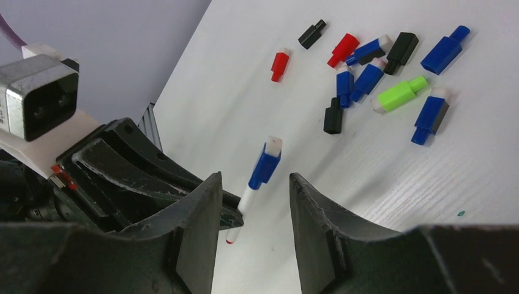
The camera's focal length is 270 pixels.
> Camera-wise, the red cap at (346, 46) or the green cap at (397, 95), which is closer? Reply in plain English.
The green cap.
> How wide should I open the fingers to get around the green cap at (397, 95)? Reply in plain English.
Somewhere near 15 millimeters.
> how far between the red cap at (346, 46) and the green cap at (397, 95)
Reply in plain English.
Best guess: 78 millimeters.
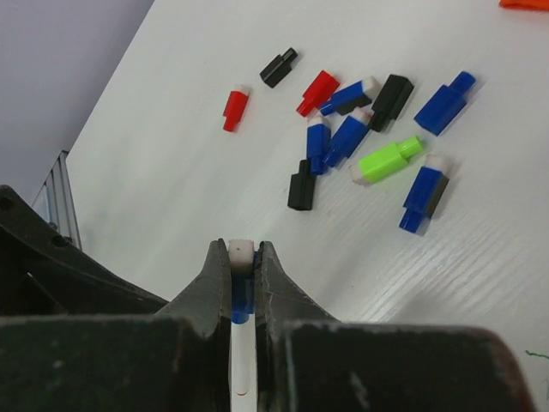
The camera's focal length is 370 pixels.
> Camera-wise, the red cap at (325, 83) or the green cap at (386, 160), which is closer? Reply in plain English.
The green cap.
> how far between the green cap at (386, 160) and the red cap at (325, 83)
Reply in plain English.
Best guess: 80 millimeters.
